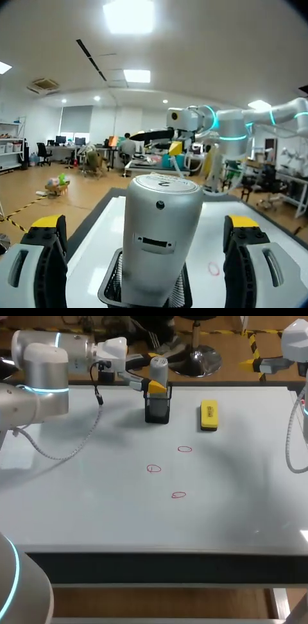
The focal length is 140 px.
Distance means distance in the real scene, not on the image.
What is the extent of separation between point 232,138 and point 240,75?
2.773m

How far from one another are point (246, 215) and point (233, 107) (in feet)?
14.913

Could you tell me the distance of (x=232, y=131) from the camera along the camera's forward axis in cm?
39.4

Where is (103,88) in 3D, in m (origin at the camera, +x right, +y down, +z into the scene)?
(-1.453, -1.955, 3.473)

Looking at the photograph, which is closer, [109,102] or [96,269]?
[96,269]

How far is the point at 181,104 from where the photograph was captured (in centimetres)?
447.4

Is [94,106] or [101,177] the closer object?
[101,177]

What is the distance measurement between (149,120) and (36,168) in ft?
14.289

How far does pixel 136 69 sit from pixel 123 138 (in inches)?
99.79

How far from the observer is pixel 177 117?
379 mm

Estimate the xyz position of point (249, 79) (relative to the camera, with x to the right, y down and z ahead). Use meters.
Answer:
(2.074, -1.615, 2.040)

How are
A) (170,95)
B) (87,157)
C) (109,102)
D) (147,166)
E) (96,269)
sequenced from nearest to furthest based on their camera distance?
(96,269)
(147,166)
(87,157)
(170,95)
(109,102)

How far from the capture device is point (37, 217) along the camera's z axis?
3.647 ft

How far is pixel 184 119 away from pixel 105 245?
0.373 meters

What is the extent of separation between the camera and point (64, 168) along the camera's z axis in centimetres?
388.6

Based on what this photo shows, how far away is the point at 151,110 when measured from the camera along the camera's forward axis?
487.9 centimetres

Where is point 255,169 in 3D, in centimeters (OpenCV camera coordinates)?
(298.2, 40.5, 314.5)

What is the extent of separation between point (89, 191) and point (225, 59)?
359.8 cm

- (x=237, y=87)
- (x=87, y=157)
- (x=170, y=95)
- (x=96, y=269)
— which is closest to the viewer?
(x=96, y=269)

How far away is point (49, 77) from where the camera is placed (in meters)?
2.285

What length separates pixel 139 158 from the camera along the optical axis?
1.640 m

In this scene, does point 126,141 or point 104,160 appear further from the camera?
point 126,141

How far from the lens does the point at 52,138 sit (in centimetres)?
438.8
